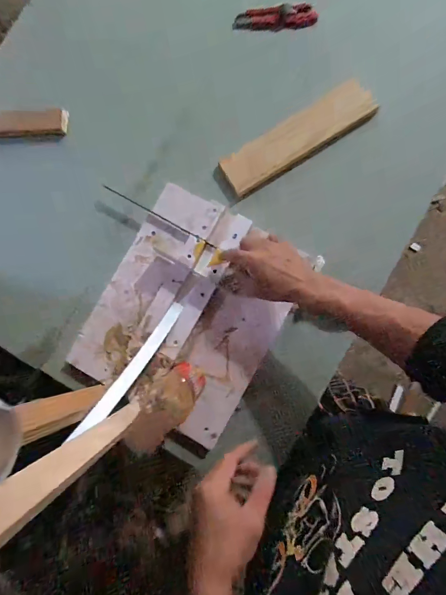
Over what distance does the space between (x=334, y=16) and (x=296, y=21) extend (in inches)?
2.48

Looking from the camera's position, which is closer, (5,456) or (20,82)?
(5,456)

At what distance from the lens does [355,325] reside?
0.43m

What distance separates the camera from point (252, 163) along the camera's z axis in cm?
60.4

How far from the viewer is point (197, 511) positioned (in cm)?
34.7

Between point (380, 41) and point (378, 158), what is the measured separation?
6.12 inches

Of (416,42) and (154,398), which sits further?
(416,42)

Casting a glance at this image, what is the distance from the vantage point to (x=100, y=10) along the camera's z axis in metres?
0.55

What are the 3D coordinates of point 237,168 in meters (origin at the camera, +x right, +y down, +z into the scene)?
(0.027, -0.242, 0.607)

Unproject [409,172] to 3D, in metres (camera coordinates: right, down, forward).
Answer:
(0.277, -0.185, 0.482)

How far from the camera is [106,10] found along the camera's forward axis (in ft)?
1.81

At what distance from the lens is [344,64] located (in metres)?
0.52

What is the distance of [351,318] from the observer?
1.398ft

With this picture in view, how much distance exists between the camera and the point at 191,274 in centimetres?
55.2

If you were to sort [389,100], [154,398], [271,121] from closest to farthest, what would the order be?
[154,398] < [389,100] < [271,121]

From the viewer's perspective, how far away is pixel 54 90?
615mm

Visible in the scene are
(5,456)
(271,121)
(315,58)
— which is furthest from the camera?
(271,121)

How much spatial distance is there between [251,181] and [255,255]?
0.21 metres

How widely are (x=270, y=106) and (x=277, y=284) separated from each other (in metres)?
0.37

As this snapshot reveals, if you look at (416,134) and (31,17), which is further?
(31,17)

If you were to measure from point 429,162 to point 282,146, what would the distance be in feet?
0.79

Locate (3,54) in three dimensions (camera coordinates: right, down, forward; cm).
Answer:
(-39.2, -43.5, 57.7)

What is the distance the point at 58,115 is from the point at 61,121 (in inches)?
1.07
